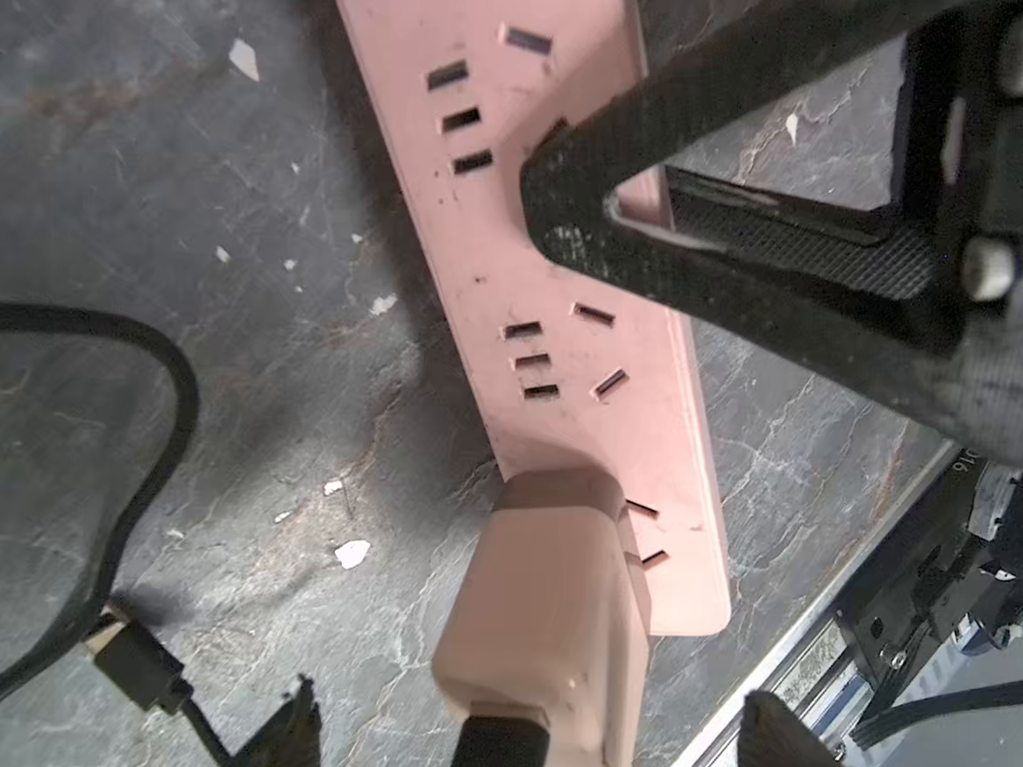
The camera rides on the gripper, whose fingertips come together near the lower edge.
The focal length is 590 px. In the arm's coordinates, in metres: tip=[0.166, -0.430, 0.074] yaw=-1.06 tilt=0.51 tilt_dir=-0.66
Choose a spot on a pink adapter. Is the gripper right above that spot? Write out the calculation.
Pink adapter: pixel (547, 593)
Going straight down, the gripper lands at: (528, 735)
Offset right in the image ≈ 0.008 m
Offset up in the image ≈ 0.017 m
Image right, in the arm's axes = (cos(yaw), sin(yaw)) = (cos(-1.06), sin(-1.06)) = (0.489, -0.872)
Image up, in the arm's axes = (-sin(yaw), cos(yaw)) = (0.872, 0.489)
Move = offset right × image right + offset up × image up = 0.008 × (0.489, -0.872) + 0.017 × (0.872, 0.489) = (0.019, 0.001) m
New position = tip + move = (0.166, -0.430) + (0.019, 0.001) = (0.185, -0.429) m
Distance to move = √(0.019² + 0.001²) = 0.019 m
Lined up (within 0.02 m)? 0.019 < 0.02, so yes
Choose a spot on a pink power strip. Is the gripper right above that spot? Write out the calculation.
Pink power strip: pixel (474, 247)
Going straight down, the gripper lands at: (528, 735)
Offset right in the image ≈ 0.006 m, ignoring height (the point only appears left of the landing spot because of the viewpoint)
Offset up in the image ≈ 0.070 m
Image right, in the arm's axes = (cos(yaw), sin(yaw)) = (cos(-1.06), sin(-1.06)) = (0.489, -0.872)
Image up, in the arm's axes = (-sin(yaw), cos(yaw)) = (0.872, 0.489)
Move = offset right × image right + offset up × image up = 0.006 × (0.489, -0.872) + 0.070 × (0.872, 0.489) = (0.064, 0.029) m
New position = tip + move = (0.166, -0.430) + (0.064, 0.029) = (0.230, -0.401) m
Distance to move = √(0.064² + 0.029²) = 0.070 m
Lined up (within 0.02 m)? 0.070 ≥ 0.02, so no
